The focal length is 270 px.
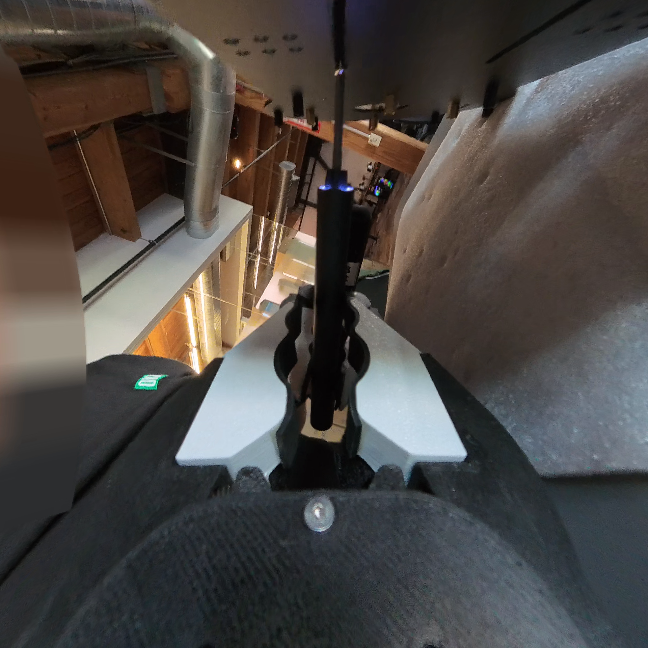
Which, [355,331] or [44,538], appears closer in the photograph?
[355,331]

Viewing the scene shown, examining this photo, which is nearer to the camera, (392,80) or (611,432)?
(611,432)

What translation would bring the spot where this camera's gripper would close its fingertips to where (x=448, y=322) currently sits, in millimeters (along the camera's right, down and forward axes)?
(67, 12, -11)

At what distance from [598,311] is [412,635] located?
0.270ft

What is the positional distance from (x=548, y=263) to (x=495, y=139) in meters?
0.118

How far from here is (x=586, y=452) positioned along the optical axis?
6.2 centimetres

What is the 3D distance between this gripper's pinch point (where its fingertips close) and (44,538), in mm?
230

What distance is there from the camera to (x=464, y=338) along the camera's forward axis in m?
0.123

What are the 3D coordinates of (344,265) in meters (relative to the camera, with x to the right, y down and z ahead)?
(0.010, -0.028, 0.131)

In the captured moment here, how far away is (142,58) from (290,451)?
3254 millimetres

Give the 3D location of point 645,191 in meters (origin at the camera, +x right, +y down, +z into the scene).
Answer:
(0.083, -0.034, 0.070)

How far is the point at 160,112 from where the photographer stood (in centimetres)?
229.3

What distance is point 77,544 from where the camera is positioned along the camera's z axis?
175 millimetres

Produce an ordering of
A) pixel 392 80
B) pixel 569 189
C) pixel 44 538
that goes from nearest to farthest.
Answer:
pixel 569 189 → pixel 392 80 → pixel 44 538

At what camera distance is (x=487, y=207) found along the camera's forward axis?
0.474 ft

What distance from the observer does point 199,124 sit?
2.446 m

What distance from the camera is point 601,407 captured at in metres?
0.062

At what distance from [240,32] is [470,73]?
0.099m

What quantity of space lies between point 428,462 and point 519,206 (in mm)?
117

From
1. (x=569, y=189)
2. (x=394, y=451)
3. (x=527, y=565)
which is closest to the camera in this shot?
(x=527, y=565)

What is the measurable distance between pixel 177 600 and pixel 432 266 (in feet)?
0.644

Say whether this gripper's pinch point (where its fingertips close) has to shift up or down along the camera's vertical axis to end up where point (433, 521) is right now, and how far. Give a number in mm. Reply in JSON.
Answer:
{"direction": "down", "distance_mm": 49}

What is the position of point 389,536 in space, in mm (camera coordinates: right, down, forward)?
(11, 37, 47)

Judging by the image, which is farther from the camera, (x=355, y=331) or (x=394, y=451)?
(x=355, y=331)

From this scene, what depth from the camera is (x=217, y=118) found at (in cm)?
243.1

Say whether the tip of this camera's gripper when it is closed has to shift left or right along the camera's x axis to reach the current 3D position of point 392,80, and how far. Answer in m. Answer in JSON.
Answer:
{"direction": "right", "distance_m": 0.032}

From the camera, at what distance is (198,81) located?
222.8 cm
